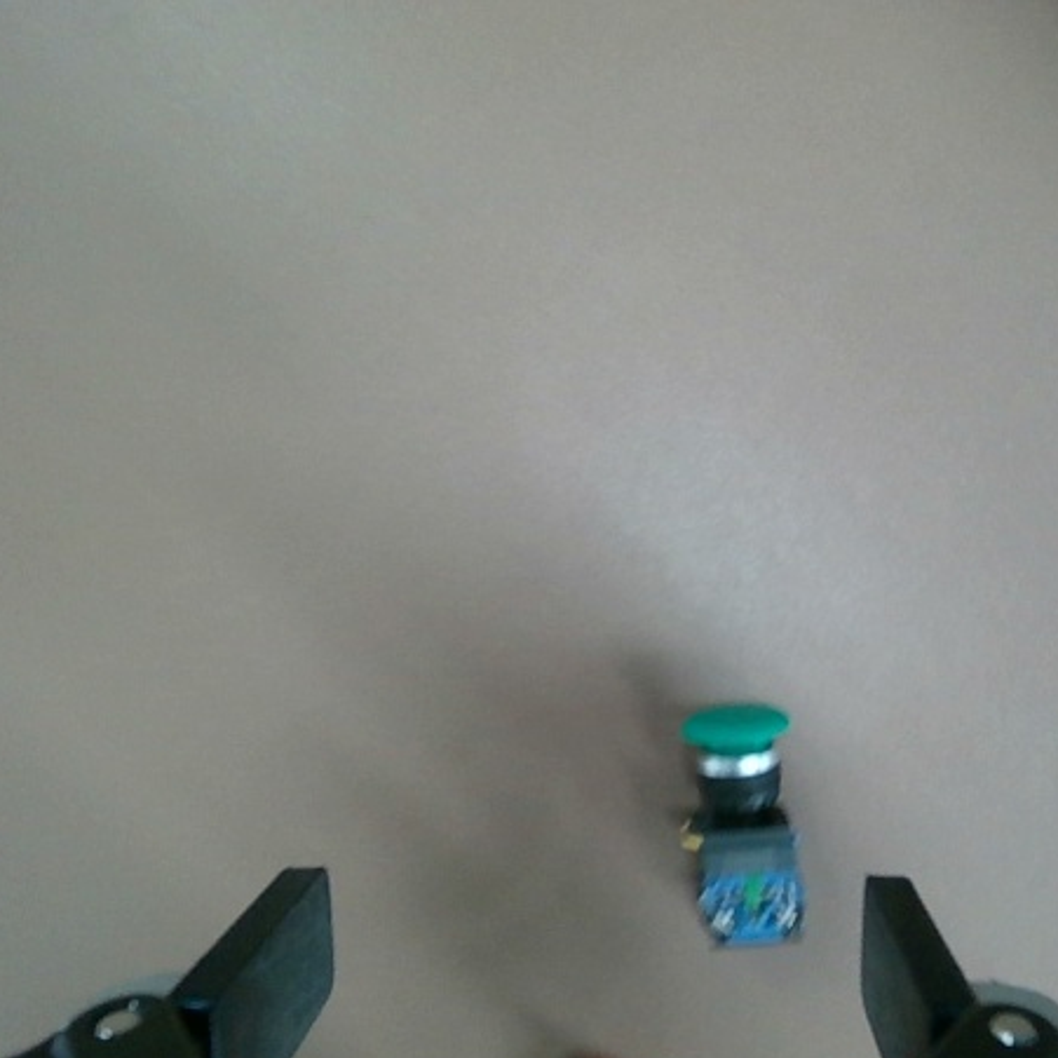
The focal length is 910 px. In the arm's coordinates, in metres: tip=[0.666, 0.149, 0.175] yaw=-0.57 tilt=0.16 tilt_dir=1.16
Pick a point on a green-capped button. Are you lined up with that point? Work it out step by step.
Green-capped button: pixel (740, 728)
Where the gripper would land: (643, 748)
Offset right in the image ≈ 0.033 m
Offset up in the image ≈ 0.011 m
Image right, in the arm's axes = (cos(yaw), sin(yaw)) = (cos(-0.57), sin(-0.57)) = (0.842, -0.540)
Image up, in the arm's axes = (-sin(yaw), cos(yaw)) = (0.540, 0.842)
Move = offset right × image right + offset up × image up = 0.033 × (0.842, -0.540) + 0.011 × (0.540, 0.842) = (0.034, -0.009) m
Target = tip + move = (0.666, 0.149) + (0.034, -0.009) = (0.700, 0.140) m
Length of the move = √(0.034² + (-0.009)²) = 0.035 m
Lined up (within 0.02 m)? 0.035 ≥ 0.02, so no
